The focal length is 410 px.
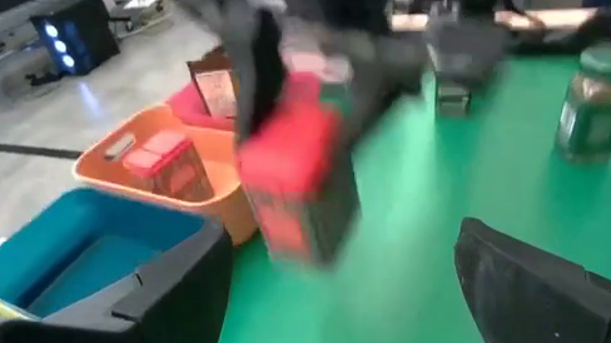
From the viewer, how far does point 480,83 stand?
0.563ft

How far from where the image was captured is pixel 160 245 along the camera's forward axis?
0.43 m

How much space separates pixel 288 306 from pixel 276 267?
0.155 ft

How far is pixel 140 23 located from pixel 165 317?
17.491ft

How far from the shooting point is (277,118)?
22.1 cm

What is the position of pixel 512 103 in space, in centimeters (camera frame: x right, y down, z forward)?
(28.2, -9.3, 54.9)

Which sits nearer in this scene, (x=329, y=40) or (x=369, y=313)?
(x=329, y=40)

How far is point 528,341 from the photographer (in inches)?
3.00

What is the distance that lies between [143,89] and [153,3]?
214.4 centimetres

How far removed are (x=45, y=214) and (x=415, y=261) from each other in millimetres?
369

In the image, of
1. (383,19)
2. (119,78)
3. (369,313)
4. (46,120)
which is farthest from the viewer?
(119,78)

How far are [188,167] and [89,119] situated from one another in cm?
291.1

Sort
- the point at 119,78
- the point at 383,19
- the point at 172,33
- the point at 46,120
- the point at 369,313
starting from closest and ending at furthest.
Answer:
the point at 383,19, the point at 369,313, the point at 46,120, the point at 119,78, the point at 172,33

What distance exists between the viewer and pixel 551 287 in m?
0.07

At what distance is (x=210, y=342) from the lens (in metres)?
0.09

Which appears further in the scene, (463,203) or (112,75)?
(112,75)

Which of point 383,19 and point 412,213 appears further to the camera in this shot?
point 412,213

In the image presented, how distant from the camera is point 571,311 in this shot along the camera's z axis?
6.5 cm

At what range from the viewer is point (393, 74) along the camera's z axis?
0.19 meters

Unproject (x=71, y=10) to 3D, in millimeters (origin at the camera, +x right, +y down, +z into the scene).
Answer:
(-2044, -1410, 3523)

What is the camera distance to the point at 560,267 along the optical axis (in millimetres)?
75

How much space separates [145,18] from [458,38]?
5.28 m

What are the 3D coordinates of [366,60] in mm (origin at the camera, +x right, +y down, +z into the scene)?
(30, -54, 197)
